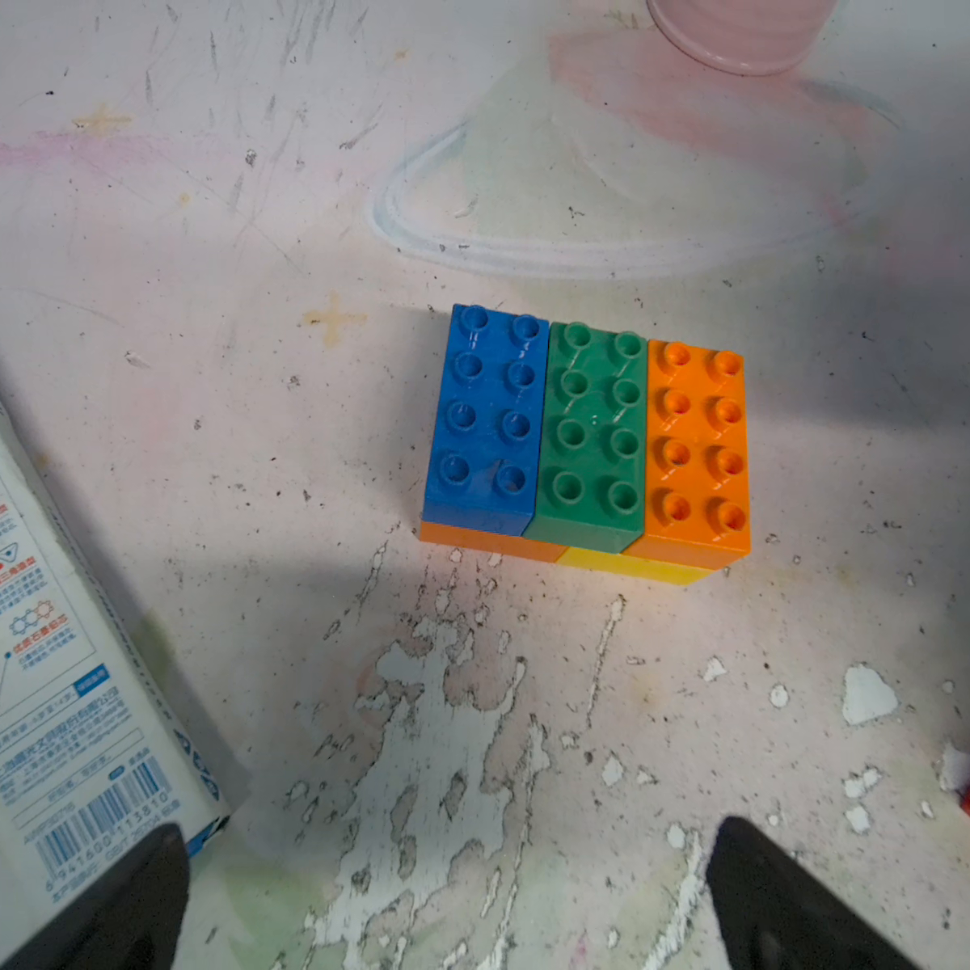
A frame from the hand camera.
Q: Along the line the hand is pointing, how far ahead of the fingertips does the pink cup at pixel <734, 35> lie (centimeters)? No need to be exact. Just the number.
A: 27
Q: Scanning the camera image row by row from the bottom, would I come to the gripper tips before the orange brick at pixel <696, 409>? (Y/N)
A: Y
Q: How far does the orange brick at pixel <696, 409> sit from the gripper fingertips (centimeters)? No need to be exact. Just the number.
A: 13
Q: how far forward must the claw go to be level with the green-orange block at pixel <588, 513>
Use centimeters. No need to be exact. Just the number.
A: 8
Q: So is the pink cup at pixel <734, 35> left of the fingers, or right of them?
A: right
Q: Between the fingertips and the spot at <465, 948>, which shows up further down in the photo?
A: the spot at <465, 948>
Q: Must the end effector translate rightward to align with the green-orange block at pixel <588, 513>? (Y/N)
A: Y
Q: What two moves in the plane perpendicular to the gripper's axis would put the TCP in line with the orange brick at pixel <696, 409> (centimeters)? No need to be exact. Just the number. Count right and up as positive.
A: [8, 4]
